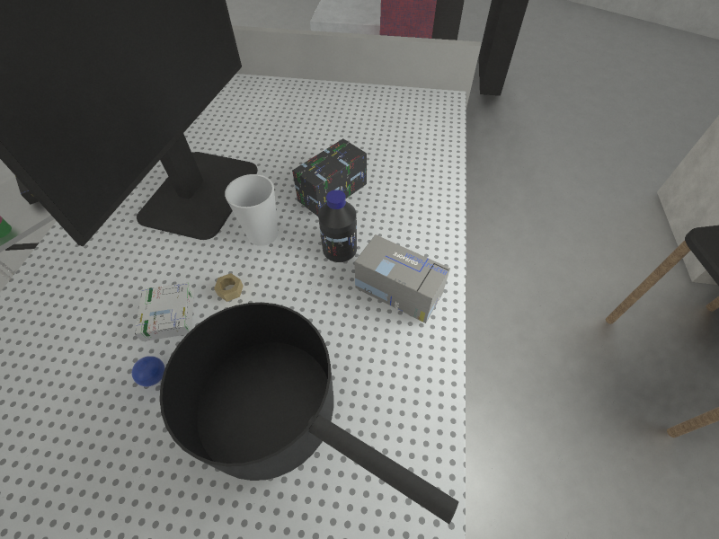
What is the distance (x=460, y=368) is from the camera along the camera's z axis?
603mm

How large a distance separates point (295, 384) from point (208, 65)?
1.953 ft

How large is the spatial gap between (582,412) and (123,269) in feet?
4.246

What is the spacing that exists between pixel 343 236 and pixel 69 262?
498mm

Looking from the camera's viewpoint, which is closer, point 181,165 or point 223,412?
point 223,412

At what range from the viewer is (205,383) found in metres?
0.584

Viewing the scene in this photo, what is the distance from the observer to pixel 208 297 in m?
0.679

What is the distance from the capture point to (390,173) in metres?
0.855

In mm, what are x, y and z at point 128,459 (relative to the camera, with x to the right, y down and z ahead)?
(-305, 251, 534)

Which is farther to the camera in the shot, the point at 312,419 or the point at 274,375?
the point at 274,375

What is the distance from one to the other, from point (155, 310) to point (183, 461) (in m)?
0.231

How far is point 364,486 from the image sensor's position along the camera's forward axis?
20.21 inches

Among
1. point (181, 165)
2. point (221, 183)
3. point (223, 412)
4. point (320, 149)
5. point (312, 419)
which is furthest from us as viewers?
point (320, 149)

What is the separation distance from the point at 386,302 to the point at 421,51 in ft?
2.171

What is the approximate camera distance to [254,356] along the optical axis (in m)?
0.613

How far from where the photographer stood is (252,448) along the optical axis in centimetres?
53.7

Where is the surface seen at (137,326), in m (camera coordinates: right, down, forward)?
(-0.340, 0.087, 0.618)

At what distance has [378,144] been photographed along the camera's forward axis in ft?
2.994

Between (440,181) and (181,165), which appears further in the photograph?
(440,181)

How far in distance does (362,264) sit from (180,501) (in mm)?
393

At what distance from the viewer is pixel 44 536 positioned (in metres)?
0.485

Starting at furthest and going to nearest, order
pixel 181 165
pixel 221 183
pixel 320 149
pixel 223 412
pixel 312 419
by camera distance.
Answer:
pixel 320 149, pixel 221 183, pixel 181 165, pixel 223 412, pixel 312 419

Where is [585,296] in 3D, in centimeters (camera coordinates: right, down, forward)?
(82.6, 10.0, 147.9)
